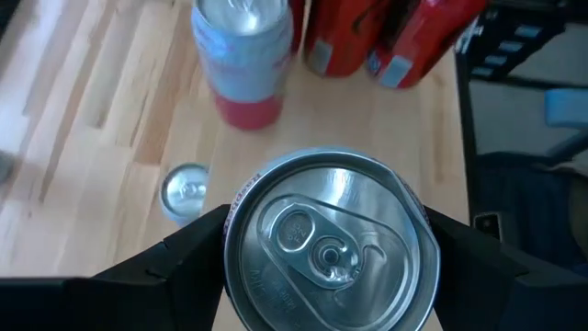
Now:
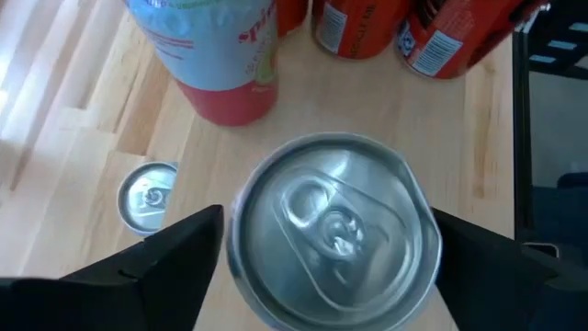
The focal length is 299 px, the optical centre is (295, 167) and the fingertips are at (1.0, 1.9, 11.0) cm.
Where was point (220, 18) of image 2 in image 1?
[264, 55]
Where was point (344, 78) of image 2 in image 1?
[329, 92]
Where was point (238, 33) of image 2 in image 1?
[273, 62]
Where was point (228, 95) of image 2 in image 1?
[253, 105]
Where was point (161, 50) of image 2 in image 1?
[218, 75]
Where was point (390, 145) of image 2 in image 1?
[372, 153]
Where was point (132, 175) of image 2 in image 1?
[170, 173]
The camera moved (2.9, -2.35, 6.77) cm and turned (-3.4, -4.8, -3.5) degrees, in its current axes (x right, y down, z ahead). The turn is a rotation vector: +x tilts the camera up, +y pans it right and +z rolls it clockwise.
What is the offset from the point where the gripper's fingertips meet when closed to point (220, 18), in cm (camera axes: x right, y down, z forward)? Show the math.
Match in image 1: (264, 55)
Lens distortion: small
Without the rotation = (264, 55) rotated by (3.4, 4.8, 3.5) degrees = (296, 34)
Disparity in x = 296 - 220 = 76 px
Pixels from centre = 296 - 295 = 1 px
Depth = (focal length × move right - pixels from centre × move ahead) / disparity = (299 × 2.9 - 1 × 6.77) / 76 = (867.1 - 6.77) / 76 = 860.33 / 76 = 11.3 cm
Right of the camera = (x - centre x) × depth / focal length = (220 - 295) × 11.3 / 299 = -2.8 cm
Down from the camera = (y - centre y) × depth / focal length = (18 - 167) × 11.3 / 299 = -5.6 cm
From the fingertips = (right, down, depth) - fingertips = (-2.8, -5.6, 11.3) - (1.0, 1.9, 11.0) = (-3.8, -7.5, 0.3) cm
Between the fingers? no
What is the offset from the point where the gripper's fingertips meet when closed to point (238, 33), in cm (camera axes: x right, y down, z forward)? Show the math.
Match in image 1: (273, 62)
Lens distortion: small
Without the rotation = (273, 62) rotated by (3.4, 4.8, 3.5) degrees = (305, 41)
Disparity in x = 305 - 238 = 67 px
Pixels from centre = 305 - 295 = 10 px
Depth = (focal length × move right - pixels from centre × move ahead) / disparity = (299 × 2.9 - 10 × 6.77) / 67 = (867.1 - 67.7) / 67 = 799.4 / 67 = 11.9 cm
Right of the camera = (x - centre x) × depth / focal length = (238 - 295) × 11.9 / 299 = -2.3 cm
Down from the camera = (y - centre y) × depth / focal length = (33 - 167) × 11.9 / 299 = -5.3 cm
From the fingertips = (right, down, depth) - fingertips = (-2.3, -5.3, 11.9) - (1.0, 1.9, 11.0) = (-3.3, -7.2, 0.9) cm
Between the fingers? no
